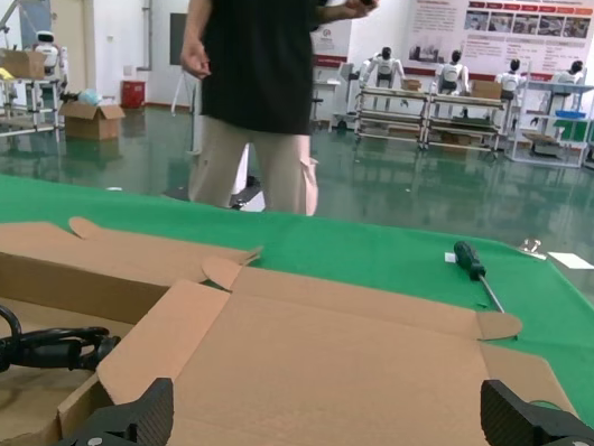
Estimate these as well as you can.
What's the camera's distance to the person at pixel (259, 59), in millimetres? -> 1270 mm
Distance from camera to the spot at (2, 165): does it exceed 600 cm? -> No
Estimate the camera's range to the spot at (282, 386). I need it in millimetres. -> 321 mm
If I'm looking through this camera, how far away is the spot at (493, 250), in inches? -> 29.0 in
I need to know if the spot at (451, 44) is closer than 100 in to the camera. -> No
